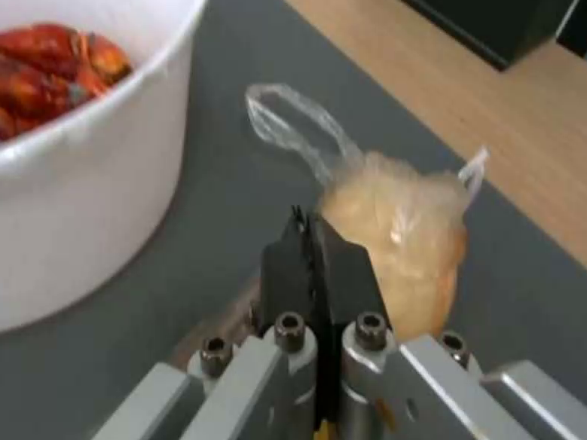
(1) Which of the spot at (161, 12) or the bag at pixel (398, 246) is the shorter distance from the camera?
Solution: The bag at pixel (398, 246).
(2) I want to know how far the spot at (348, 14) is from the camera.
Solution: 41 cm.
(3) Does the camera see the spot at (215, 302) from a shorter distance than the spot at (380, 394)? Reply YES or NO.
Solution: NO.
